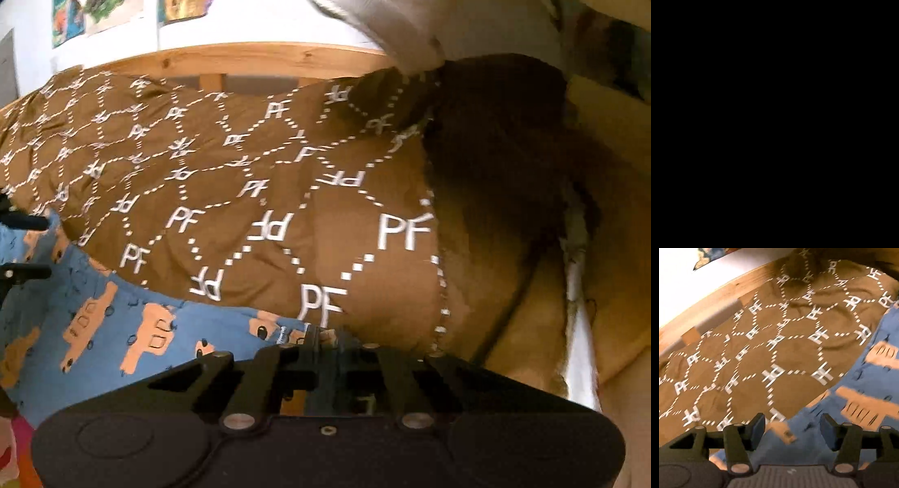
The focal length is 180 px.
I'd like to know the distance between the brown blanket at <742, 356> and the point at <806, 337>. 5.2 in
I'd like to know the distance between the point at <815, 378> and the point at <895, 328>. 6.3 in
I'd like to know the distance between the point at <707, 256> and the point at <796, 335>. 14.6 in
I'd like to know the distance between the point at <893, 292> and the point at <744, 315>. 13.1 in
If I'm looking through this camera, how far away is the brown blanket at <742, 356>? 13.6 in
